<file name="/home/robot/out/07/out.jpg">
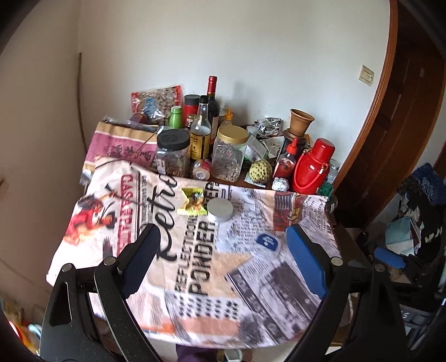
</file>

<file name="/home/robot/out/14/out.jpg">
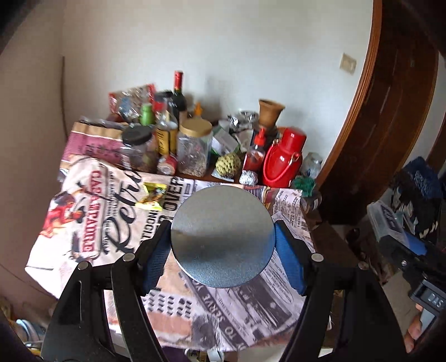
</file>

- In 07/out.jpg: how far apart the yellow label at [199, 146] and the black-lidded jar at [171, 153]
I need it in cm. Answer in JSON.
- {"result_cm": 13.3}
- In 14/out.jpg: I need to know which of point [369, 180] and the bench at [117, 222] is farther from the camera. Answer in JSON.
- {"result": "point [369, 180]"}
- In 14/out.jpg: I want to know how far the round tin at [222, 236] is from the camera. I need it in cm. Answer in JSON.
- {"result_cm": 10.3}
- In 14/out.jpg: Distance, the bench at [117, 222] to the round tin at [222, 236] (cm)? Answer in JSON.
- {"result_cm": 37.0}
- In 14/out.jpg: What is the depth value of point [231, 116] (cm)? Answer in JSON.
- {"result_cm": 67.4}
